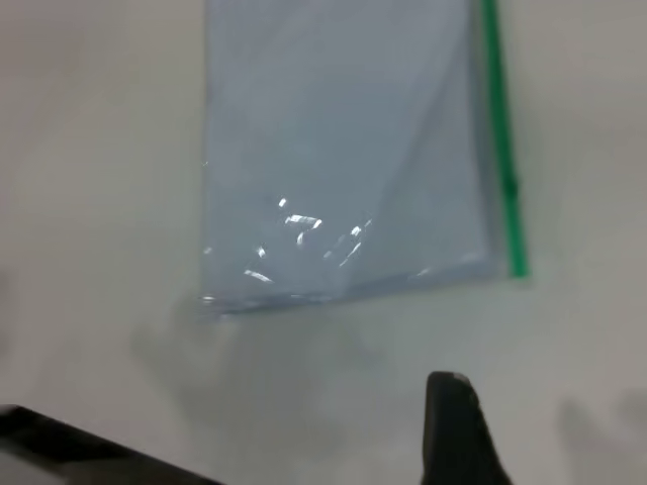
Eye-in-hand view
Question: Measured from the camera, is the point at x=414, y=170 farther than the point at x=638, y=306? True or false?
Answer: true

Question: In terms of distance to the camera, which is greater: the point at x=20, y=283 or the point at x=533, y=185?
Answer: the point at x=20, y=283

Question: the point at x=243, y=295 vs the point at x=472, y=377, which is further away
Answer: the point at x=243, y=295

